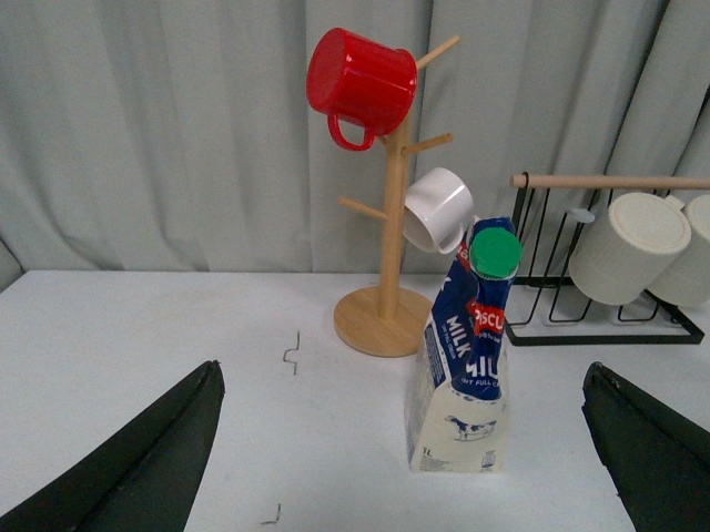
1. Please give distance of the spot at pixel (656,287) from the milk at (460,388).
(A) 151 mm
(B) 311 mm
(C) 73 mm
B
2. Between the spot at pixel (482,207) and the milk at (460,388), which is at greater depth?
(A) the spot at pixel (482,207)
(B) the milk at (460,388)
A
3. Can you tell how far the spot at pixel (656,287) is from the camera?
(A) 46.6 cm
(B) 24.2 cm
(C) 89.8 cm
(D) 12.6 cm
A
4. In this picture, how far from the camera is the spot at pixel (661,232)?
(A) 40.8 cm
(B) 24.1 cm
A
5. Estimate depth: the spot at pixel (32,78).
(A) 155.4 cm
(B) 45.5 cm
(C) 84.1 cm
B
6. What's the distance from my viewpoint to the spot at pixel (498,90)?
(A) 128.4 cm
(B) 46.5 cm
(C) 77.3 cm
B
